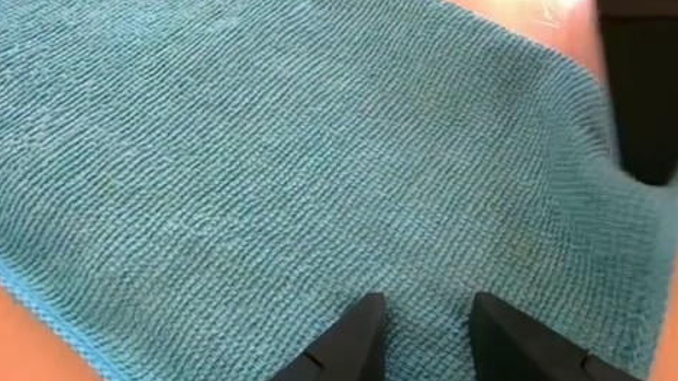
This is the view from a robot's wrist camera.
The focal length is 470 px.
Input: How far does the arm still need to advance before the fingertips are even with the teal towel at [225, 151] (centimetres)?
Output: roughly 2.9 centimetres
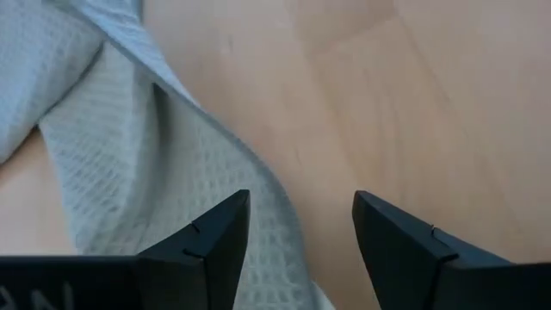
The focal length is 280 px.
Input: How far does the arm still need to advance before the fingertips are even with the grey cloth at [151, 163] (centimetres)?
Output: roughly 4.1 centimetres
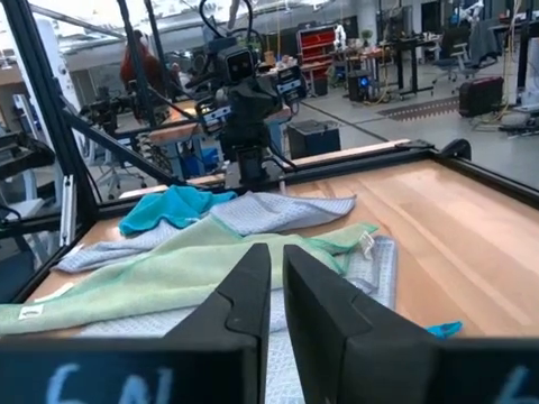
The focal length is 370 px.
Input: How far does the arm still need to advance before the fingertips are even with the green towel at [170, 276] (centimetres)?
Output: roughly 31.6 centimetres
